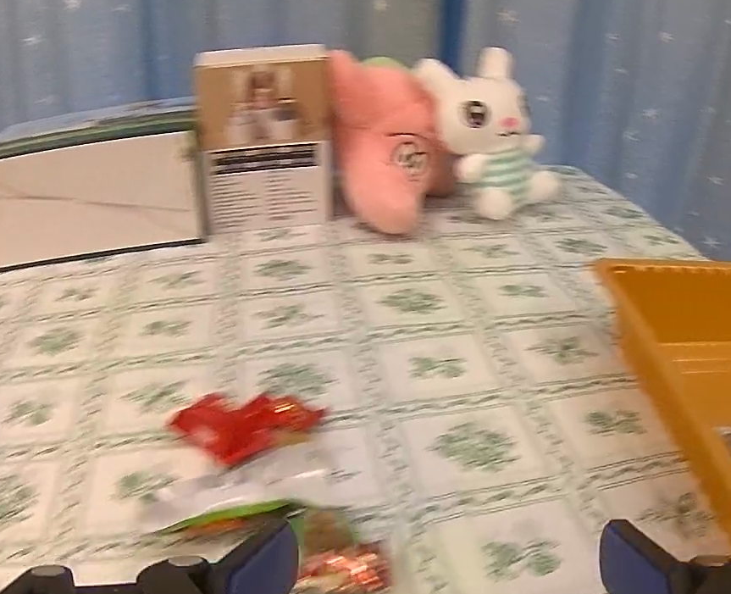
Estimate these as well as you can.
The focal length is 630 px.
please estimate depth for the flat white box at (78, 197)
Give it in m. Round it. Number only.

0.60

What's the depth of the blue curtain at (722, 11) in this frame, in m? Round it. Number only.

0.79

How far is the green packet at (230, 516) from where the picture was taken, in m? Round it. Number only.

0.31

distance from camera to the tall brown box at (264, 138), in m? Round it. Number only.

0.63

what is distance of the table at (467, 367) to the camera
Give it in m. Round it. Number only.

0.45

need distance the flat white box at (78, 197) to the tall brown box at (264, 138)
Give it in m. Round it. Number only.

0.20

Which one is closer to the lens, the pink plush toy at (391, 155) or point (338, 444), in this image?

point (338, 444)

